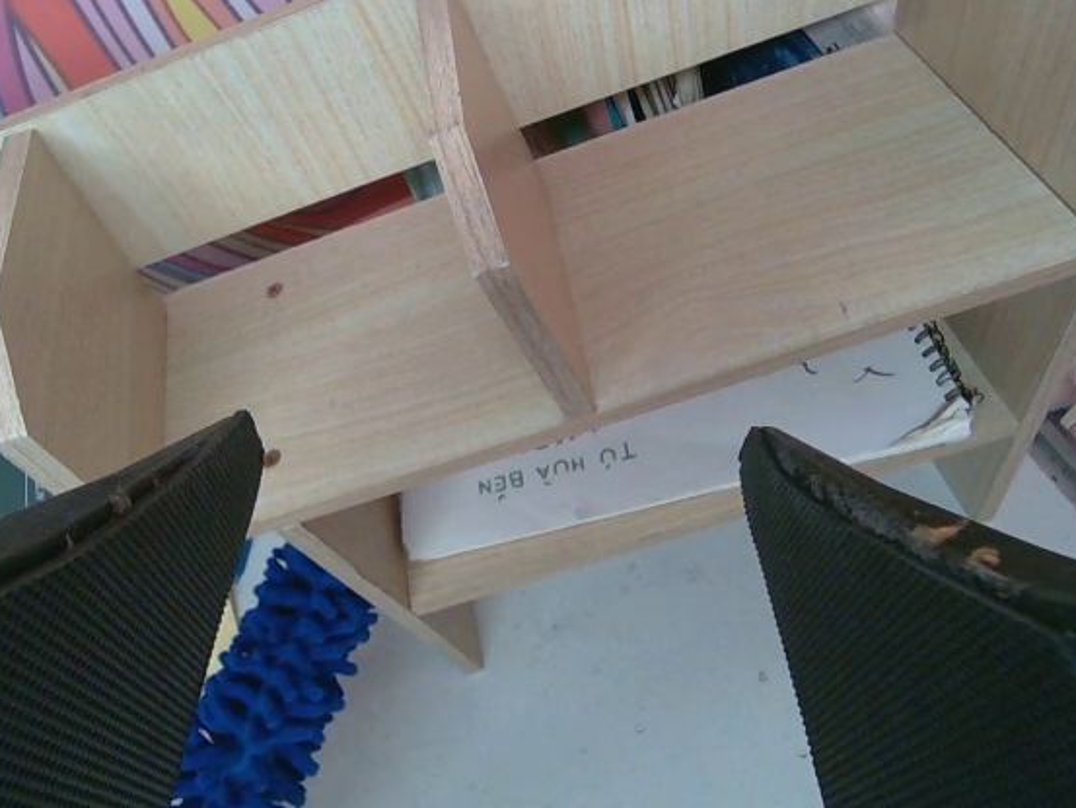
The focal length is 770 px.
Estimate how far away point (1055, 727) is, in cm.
6.5
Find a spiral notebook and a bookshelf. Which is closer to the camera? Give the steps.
Spiral notebook: pixel (884, 398), depth ≈ 36.8 cm
Bookshelf: pixel (866, 193), depth ≈ 30.4 cm
Comparison: 30.4 < 36.8
Answer: bookshelf
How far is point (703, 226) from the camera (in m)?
0.318
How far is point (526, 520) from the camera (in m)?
0.394
